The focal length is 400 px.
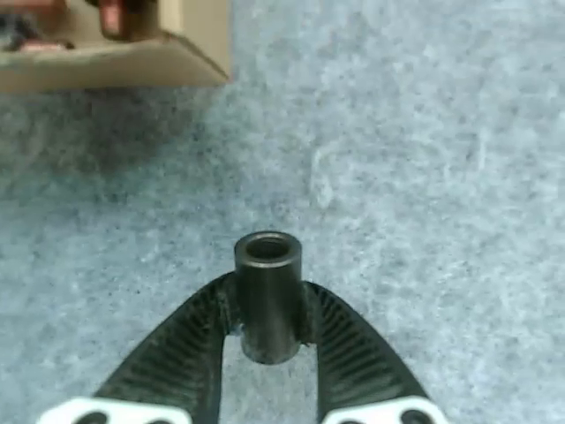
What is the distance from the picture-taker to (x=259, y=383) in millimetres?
153

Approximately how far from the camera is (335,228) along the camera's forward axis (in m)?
0.142

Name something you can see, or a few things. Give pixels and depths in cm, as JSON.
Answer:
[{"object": "dark sleeve", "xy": [267, 305], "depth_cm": 10.9}, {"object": "grey carpet", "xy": [424, 177], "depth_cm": 13.7}]

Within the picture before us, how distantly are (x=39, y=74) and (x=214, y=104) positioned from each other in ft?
0.172

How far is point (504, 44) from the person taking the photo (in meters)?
0.130

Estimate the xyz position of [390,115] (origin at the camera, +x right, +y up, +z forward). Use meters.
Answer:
(0.033, 0.033, 0.136)

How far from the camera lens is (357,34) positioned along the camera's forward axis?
13.4 cm

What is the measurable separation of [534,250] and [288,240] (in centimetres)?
8.7

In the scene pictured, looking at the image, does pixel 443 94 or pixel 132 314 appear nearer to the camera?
pixel 443 94

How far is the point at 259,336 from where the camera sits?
114mm

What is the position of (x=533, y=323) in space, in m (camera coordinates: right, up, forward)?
(0.084, -0.039, 0.140)

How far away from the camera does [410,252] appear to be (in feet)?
0.461

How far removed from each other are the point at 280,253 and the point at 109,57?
0.067 m

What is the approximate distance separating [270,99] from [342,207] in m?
0.045

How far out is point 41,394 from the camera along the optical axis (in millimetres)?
163

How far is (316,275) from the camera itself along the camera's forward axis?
0.476ft
